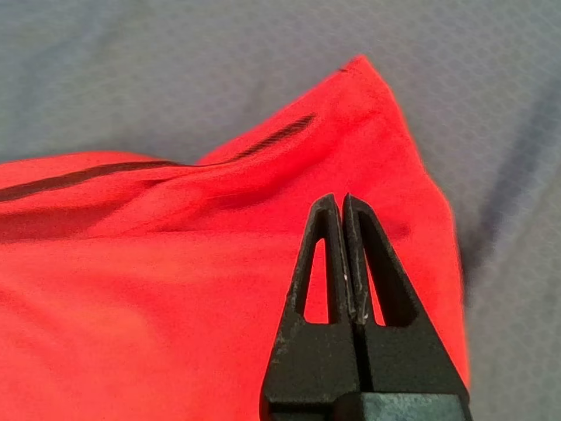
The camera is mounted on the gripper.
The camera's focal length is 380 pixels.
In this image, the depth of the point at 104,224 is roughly 18 centimeters.
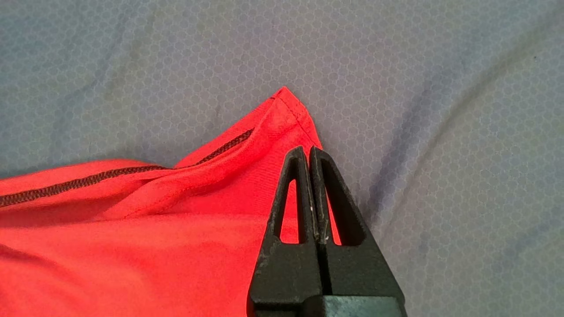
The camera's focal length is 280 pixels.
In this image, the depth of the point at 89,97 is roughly 22 centimeters.
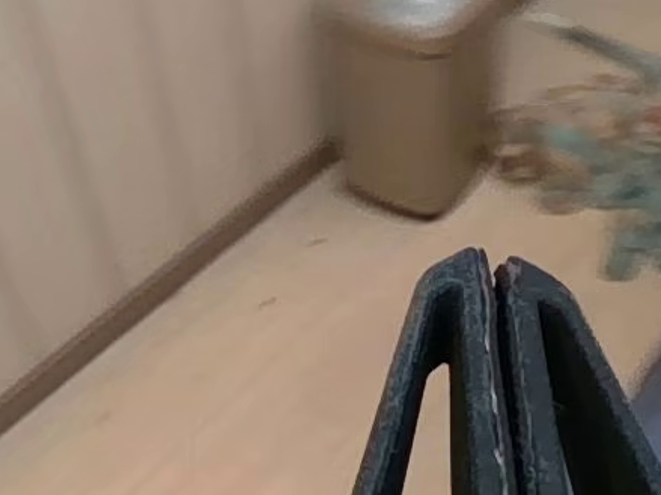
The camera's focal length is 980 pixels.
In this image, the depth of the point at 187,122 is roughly 113 centimeters.
